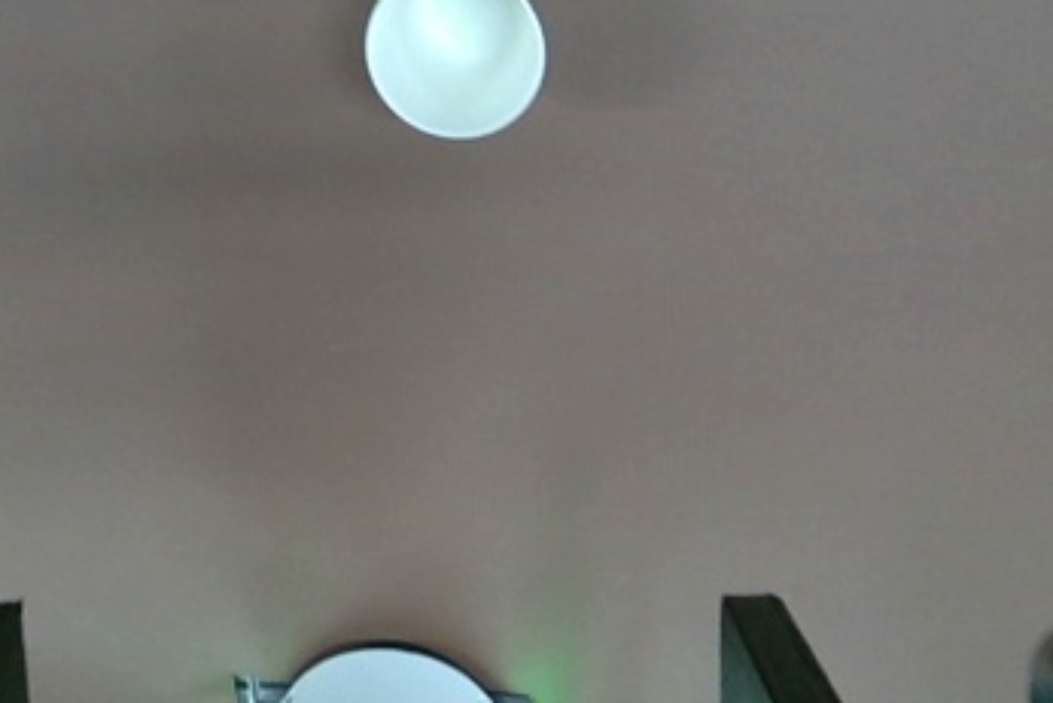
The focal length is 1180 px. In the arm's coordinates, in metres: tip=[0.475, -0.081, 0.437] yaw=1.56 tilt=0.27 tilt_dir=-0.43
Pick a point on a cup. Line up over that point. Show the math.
Cup: at (454, 44)
Where the gripper would land: (513, 15)
Error right in the image ≈ -0.027 m
Error up in the image ≈ -0.014 m
Image right, in the arm's axes = (cos(yaw), sin(yaw)) = (cos(1.56), sin(1.56)) = (0.011, 1.000)
Image up, in the arm's axes = (-sin(yaw), cos(yaw)) = (-1.000, 0.011)
Move = error right × image right + error up × image up = -0.027 × (0.011, 1.000) + (-0.014) × (-1.000, 0.011) = (0.014, -0.027) m
Goal = tip + move = (0.475, -0.081) + (0.014, -0.027) = (0.489, -0.108) m
Length of the move = √(0.014² + (-0.027)²) = 0.030 m
Lined up before the move (within 0.02 m)? 0.030 ≥ 0.02, so no
